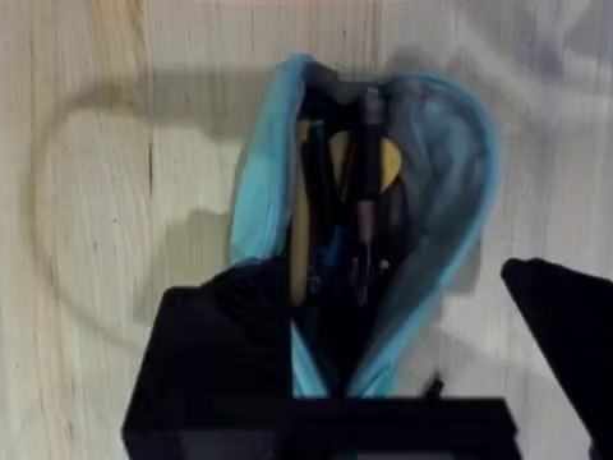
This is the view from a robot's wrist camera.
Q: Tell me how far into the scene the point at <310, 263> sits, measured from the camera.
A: Around 25.7 centimetres.
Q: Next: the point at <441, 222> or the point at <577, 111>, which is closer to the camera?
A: Going with the point at <441, 222>.
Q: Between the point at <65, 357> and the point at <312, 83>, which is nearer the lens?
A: Closer: the point at <312, 83>
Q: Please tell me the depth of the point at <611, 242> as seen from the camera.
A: About 30.9 centimetres.
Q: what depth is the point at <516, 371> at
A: Looks like 31.5 centimetres.
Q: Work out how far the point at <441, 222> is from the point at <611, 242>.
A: Around 15.7 centimetres, point to point.
